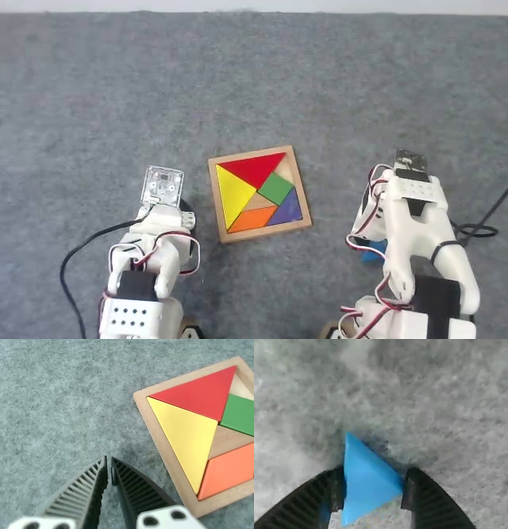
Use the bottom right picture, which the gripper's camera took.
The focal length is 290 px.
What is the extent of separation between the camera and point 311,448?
0.112 m

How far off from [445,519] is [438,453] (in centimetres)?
2.9

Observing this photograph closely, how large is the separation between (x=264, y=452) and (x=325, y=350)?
5.0 cm

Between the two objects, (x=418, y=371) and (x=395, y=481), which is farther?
(x=395, y=481)

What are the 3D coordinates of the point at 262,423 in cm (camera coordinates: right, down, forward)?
(-4.4, -0.4, 10.4)

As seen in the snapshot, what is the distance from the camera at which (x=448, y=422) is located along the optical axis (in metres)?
0.108

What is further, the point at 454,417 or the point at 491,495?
the point at 491,495

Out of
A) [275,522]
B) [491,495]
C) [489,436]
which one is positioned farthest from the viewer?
[491,495]

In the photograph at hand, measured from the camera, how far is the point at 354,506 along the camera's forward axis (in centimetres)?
12.1

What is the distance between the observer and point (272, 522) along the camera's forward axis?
0.090 m

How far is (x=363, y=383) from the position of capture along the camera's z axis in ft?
0.316

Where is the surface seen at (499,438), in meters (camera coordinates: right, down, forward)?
(0.044, 0.001, 0.113)

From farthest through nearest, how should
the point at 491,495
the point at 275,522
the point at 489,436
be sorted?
the point at 491,495 → the point at 489,436 → the point at 275,522

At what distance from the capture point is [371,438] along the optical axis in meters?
0.110

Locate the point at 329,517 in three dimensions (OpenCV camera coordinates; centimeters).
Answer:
(-1.9, 3.2, 11.0)

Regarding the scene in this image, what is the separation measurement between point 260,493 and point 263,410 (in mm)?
45

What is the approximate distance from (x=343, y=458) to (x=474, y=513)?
69 millimetres

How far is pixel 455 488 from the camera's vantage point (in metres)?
0.129

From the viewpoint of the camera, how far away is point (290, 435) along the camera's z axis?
10.8 cm

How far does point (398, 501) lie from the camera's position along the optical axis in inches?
5.19

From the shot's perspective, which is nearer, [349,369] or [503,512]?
[349,369]

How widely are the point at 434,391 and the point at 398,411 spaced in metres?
0.014

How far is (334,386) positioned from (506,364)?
2.18 inches
